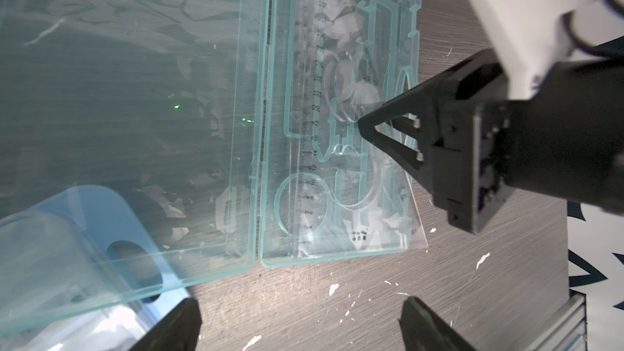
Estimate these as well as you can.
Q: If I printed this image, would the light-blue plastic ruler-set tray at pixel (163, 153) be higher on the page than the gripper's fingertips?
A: Yes.
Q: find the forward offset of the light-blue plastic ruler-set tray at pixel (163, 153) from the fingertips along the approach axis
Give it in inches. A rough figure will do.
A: That'd be 3 inches.
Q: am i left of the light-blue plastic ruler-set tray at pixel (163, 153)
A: No.
